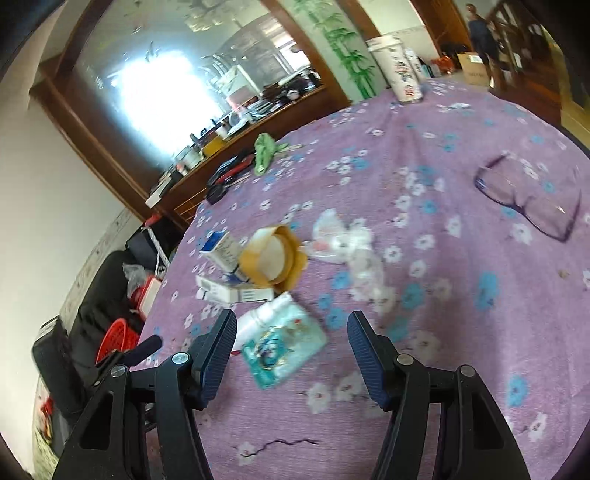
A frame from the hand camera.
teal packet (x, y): (284, 343)
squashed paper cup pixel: not visible
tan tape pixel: (270, 256)
